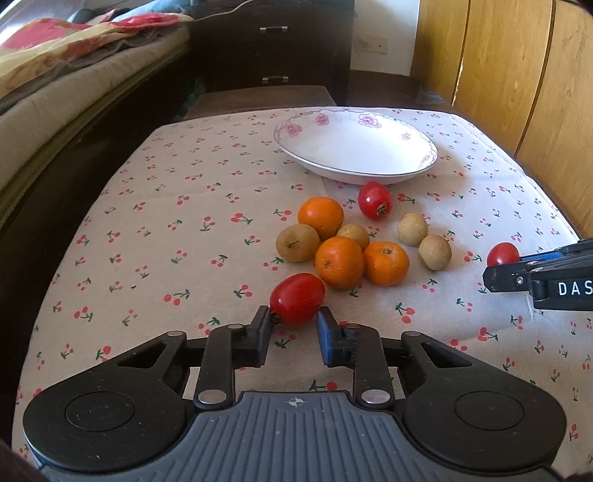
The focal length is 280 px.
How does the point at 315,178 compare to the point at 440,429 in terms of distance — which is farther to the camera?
the point at 315,178

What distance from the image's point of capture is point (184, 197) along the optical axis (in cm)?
25.9

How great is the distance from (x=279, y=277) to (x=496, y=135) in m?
0.969

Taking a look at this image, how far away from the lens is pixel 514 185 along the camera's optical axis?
0.282 m

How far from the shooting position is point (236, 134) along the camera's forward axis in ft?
1.220

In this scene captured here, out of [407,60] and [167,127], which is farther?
[407,60]

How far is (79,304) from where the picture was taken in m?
0.167

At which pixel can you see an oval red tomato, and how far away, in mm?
(297,299), 147 mm

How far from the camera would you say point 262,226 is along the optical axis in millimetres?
233

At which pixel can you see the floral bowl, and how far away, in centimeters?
[356, 148], 32.2 centimeters

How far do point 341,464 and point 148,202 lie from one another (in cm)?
27.9

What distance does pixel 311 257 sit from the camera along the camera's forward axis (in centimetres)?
19.7

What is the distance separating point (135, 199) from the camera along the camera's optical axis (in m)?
0.256

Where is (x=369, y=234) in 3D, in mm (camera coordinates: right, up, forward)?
(62, 14, 227)

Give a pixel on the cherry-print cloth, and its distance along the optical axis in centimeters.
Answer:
(167, 208), 24.7 centimeters

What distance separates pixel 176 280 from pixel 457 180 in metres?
0.318

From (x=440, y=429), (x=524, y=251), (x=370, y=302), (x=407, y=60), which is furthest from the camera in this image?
(x=407, y=60)

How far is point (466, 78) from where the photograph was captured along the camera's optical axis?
2.536 ft

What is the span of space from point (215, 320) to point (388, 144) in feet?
0.970

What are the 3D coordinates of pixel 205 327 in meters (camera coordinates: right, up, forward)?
(-0.058, -0.049, 0.168)
